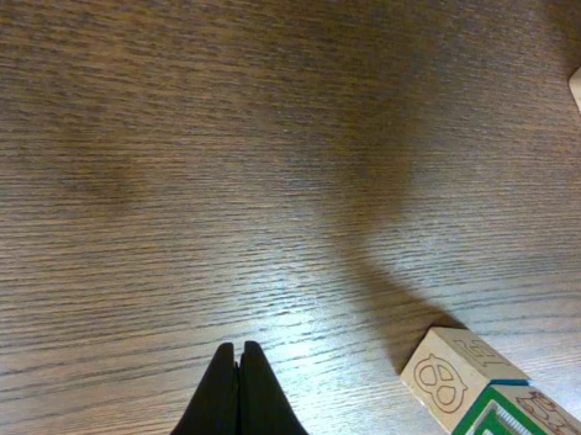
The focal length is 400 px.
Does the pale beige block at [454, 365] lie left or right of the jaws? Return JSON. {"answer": "right"}
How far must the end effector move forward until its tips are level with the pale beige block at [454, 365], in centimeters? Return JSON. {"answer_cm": 5}
